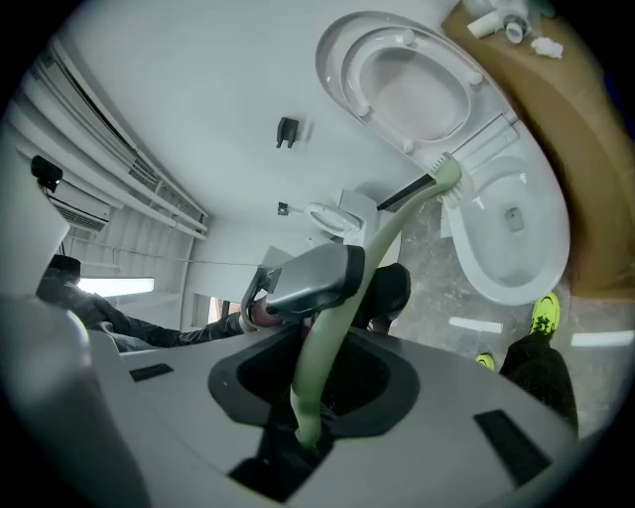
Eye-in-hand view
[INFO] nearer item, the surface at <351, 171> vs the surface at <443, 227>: surface at <443, 227>
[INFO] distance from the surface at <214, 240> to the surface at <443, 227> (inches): 154.2
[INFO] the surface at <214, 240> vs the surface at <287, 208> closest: surface at <287, 208>
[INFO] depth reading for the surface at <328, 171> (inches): 46.8
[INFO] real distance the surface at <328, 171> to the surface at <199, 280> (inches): 143.2
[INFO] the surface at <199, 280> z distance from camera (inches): 118.9
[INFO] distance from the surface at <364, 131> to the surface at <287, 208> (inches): 60.1
